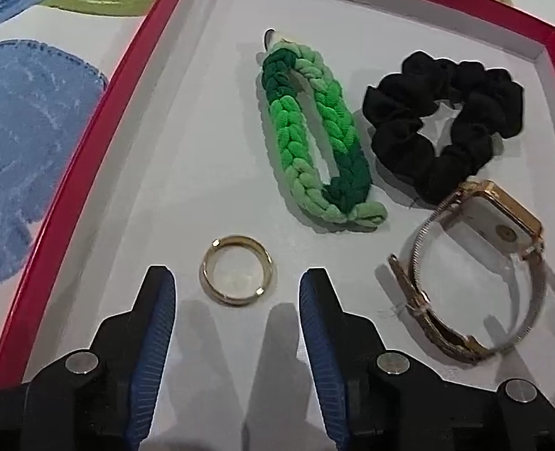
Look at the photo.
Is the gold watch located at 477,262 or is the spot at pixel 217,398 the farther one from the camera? gold watch located at 477,262
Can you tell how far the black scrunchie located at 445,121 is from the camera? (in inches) 7.1
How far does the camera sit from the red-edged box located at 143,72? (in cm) 15.8
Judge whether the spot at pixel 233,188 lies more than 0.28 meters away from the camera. Nope
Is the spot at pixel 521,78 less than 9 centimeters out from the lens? Nope
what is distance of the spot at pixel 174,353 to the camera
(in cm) 13.0
